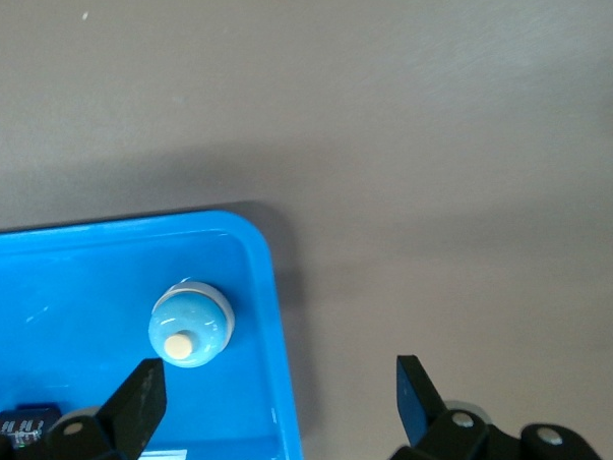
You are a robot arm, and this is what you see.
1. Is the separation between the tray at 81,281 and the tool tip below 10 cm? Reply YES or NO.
NO
